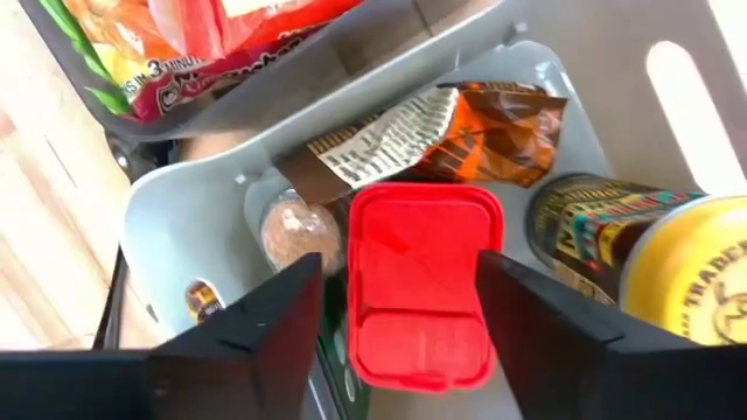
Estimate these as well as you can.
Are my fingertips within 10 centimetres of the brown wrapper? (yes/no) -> yes
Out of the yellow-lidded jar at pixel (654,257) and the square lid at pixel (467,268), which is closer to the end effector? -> square lid
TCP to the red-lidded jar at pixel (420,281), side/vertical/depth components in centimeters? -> 0.5 right, 0.7 down, 0.4 forward
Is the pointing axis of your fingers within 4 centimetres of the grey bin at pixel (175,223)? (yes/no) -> no
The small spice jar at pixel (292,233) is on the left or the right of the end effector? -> left
